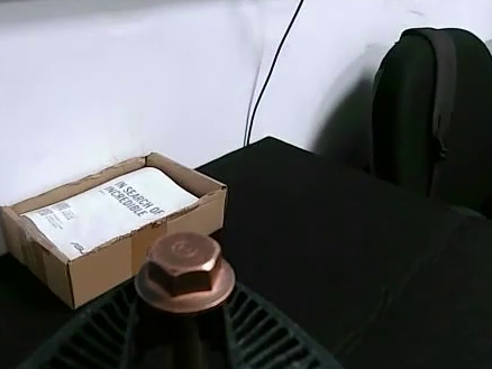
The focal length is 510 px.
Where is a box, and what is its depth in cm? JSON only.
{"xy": [81, 279], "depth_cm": 39.8}
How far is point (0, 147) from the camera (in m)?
0.417
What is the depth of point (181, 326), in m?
0.109
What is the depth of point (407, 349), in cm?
41.5
